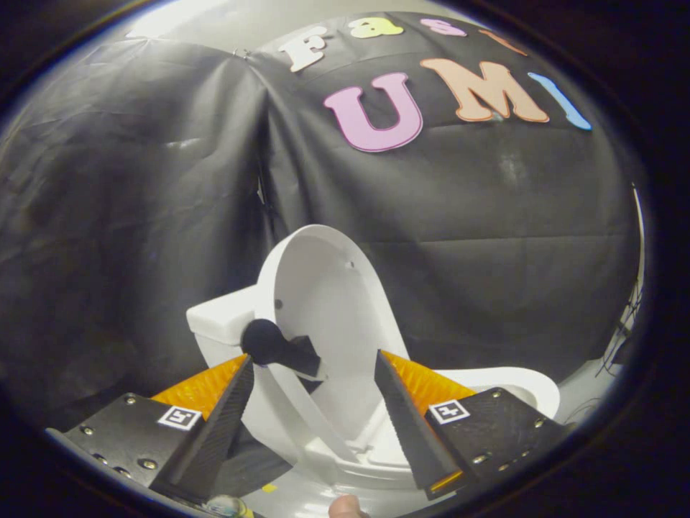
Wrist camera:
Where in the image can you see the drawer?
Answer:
I don't see the drawer anywhere in the frame.
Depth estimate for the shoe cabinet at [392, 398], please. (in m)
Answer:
I can't see the shoe cabinet here.
So how far away from us is the surface at [263, 245] in this picture, in m?
Answer:
It's 0.679 metres away.
Give a pixel on a small white toilet, and its distance along the optical axis in m.
Answer:
[494, 379], 0.368 metres
I want to know how far the surface at [152, 213] is from the camera. (in m)
Answer:
Around 0.430 metres.
